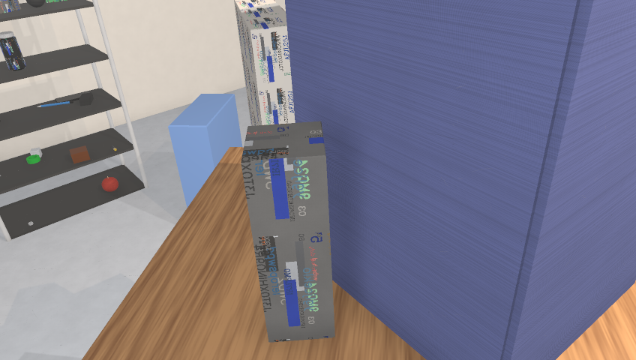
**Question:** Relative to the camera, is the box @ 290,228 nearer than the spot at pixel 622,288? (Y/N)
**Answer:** Y

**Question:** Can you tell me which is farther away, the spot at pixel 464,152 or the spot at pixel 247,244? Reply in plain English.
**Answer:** It's the spot at pixel 247,244.

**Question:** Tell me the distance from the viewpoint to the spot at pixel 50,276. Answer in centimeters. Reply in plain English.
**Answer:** Estimated at 173.7 cm.

